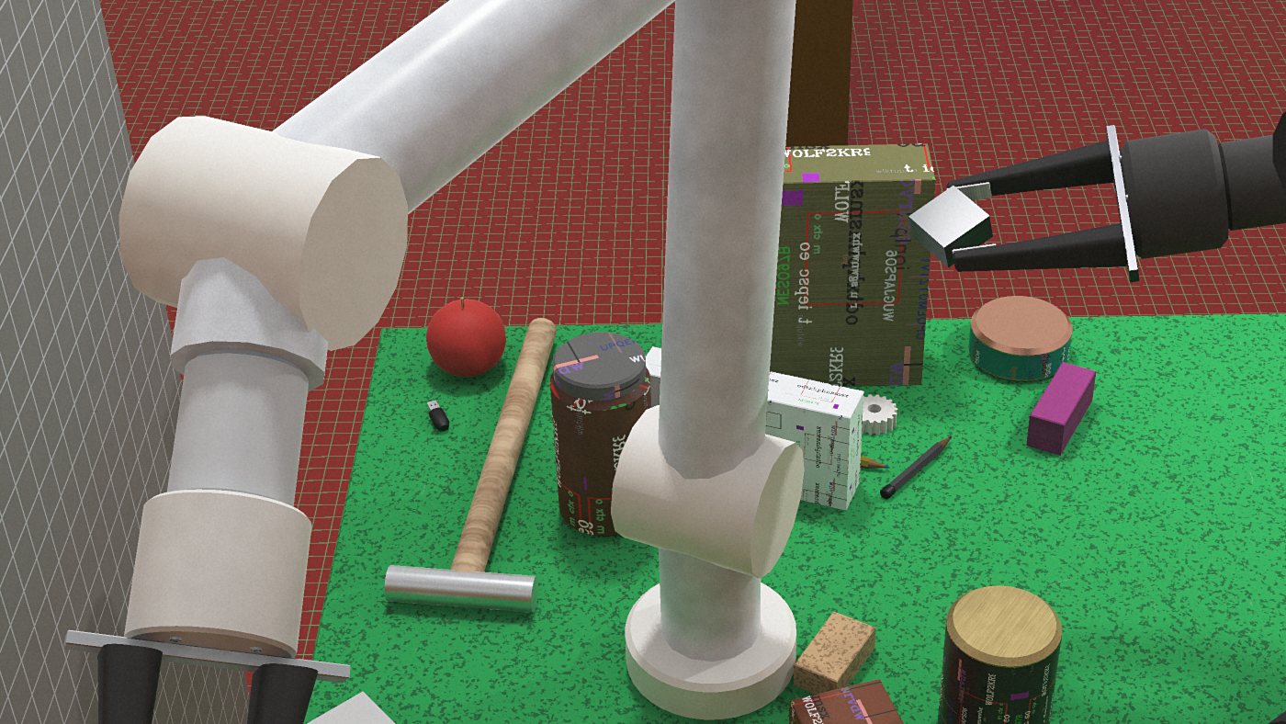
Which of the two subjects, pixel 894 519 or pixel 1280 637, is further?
pixel 894 519

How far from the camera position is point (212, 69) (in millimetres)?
3695

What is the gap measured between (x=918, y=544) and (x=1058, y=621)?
0.232 metres

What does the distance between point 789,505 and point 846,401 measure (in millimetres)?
197

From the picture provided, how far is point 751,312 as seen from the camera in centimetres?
119.7

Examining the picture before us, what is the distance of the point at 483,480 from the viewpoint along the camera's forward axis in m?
1.521

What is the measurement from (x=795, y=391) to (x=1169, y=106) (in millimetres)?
2200

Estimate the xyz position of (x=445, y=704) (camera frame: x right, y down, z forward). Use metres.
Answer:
(-0.138, 0.240, 1.365)

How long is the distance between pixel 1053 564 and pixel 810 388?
0.737ft

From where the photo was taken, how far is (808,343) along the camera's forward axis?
161.6 centimetres

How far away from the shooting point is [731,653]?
1.341 m

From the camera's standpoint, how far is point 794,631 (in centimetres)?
136.6

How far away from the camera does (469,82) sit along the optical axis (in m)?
0.945

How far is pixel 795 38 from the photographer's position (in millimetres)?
3169

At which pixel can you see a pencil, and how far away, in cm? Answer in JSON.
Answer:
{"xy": [913, 469], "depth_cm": 154.1}

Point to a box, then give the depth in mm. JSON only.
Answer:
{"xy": [834, 654], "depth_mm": 1362}

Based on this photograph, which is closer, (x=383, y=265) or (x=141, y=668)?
(x=141, y=668)

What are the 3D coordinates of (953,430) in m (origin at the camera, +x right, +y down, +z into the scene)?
(0.253, 0.056, 1.592)
